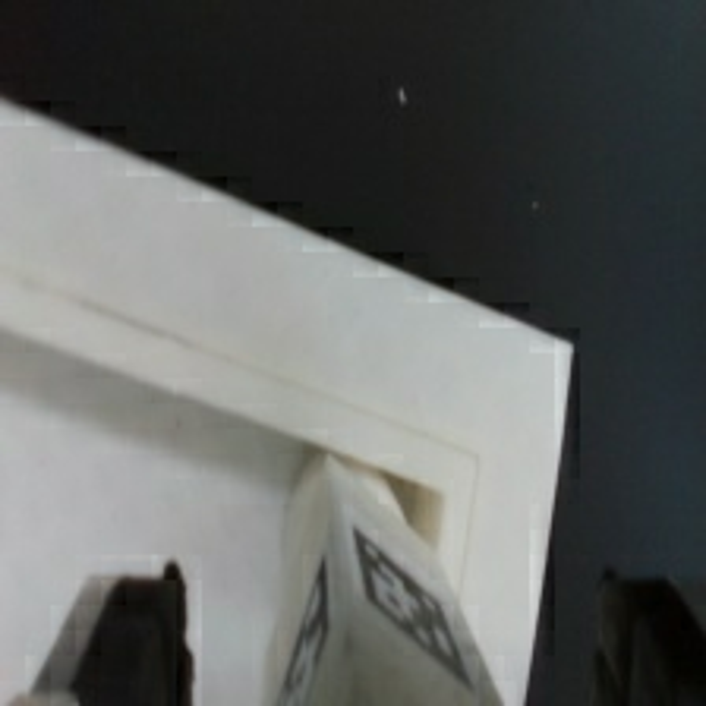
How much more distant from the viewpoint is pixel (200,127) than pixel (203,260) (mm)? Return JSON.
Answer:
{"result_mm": 25}
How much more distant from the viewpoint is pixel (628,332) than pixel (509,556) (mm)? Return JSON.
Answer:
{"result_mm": 32}
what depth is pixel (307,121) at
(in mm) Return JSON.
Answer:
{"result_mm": 139}
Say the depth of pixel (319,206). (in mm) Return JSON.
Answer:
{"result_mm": 141}
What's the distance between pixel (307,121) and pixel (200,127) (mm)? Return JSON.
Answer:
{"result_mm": 29}
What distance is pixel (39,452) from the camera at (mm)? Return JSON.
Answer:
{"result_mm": 132}
